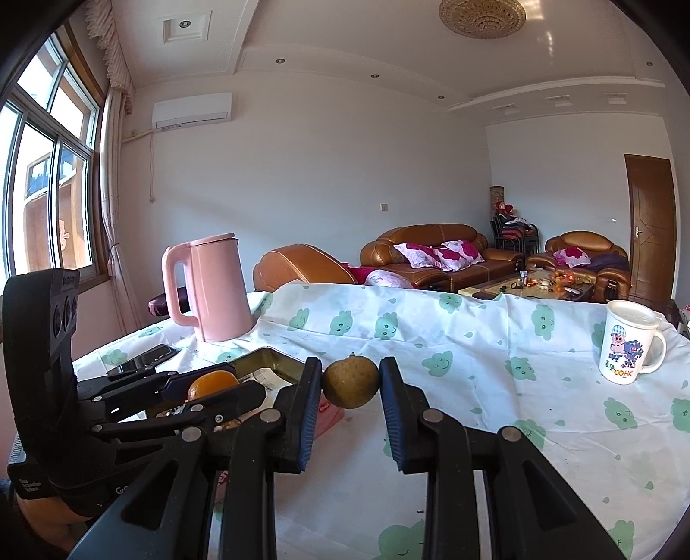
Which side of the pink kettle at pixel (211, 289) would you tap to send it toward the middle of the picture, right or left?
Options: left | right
left
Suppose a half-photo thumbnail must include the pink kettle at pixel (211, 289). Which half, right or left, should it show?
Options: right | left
left
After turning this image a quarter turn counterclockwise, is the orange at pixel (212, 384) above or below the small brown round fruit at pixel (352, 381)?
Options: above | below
below
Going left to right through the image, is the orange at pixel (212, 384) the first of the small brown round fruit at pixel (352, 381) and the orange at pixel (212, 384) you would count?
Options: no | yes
yes
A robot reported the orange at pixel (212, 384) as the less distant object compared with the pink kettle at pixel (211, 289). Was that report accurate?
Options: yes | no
yes
